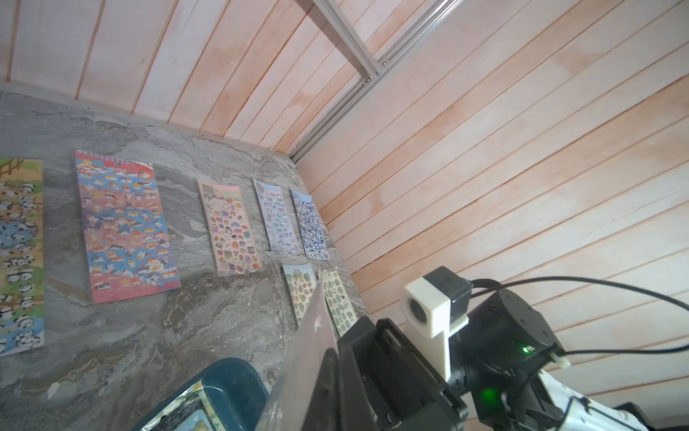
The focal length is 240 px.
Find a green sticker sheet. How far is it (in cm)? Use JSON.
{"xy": [341, 307], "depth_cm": 63.2}
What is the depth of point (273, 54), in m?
0.529
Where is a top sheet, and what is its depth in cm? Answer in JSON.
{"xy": [132, 270], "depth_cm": 32.9}
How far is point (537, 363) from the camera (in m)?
0.217
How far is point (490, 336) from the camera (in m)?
0.231
